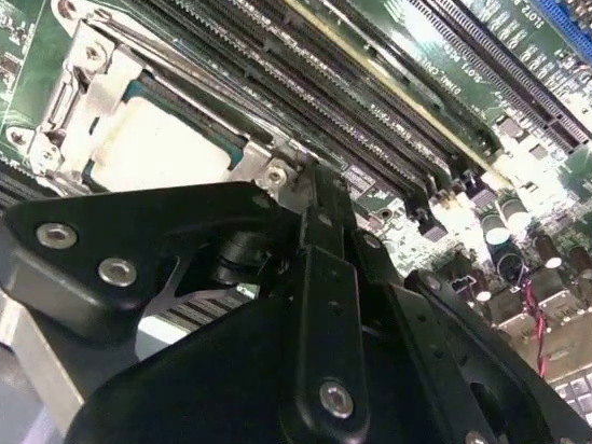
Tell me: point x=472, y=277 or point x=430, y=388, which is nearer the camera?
Point x=430, y=388 is closer to the camera.
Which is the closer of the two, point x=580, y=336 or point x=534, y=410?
Point x=534, y=410.
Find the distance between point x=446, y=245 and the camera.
About 17.4 cm.
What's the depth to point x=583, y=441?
Roughly 8.2 cm from the viewpoint.
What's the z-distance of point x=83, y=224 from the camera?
I'd estimate 7.7 cm.
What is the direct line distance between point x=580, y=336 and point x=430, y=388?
Estimated: 12.8 cm.
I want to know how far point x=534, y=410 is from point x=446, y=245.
My estimate is 9.5 cm.
